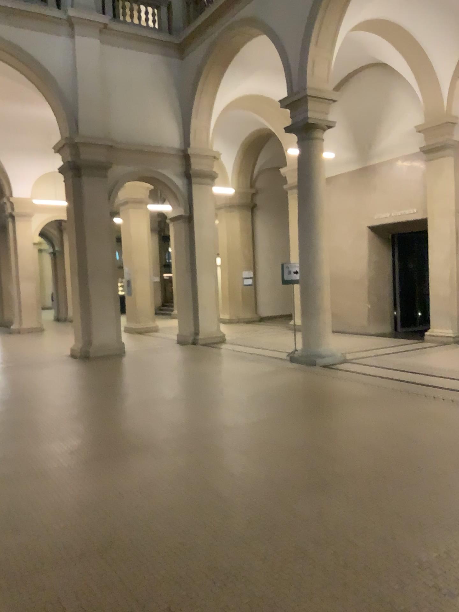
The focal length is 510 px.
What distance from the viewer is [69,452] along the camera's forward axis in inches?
185

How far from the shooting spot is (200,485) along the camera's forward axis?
385 centimetres

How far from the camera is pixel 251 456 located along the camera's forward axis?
173 inches

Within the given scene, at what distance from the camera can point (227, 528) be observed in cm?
319

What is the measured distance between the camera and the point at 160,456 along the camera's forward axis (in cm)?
449

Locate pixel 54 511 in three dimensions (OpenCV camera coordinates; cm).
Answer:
(-119, 146, 352)

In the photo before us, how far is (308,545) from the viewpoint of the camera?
297cm

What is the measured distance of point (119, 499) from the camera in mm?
3668

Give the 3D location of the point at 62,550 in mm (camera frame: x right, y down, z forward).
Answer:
(-983, 1481, 3025)

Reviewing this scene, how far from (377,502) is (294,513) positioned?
598 mm

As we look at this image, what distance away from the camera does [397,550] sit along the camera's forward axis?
288 cm

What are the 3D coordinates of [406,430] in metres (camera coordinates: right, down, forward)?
(1.69, 1.24, 4.85)

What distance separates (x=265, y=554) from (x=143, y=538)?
0.76 meters

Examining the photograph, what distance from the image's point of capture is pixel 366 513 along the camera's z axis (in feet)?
10.9
